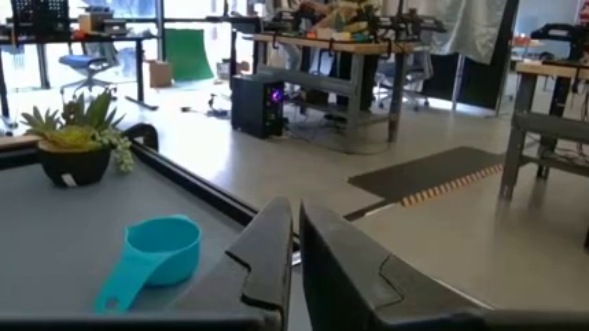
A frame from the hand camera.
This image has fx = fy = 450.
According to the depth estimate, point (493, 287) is 1.83 meters from the camera.
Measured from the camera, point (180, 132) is 3.72 meters away.
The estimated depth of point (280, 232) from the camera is 0.08 meters.
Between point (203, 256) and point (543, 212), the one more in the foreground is point (203, 256).
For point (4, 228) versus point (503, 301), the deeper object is point (503, 301).
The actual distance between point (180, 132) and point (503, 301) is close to 2.75 meters.
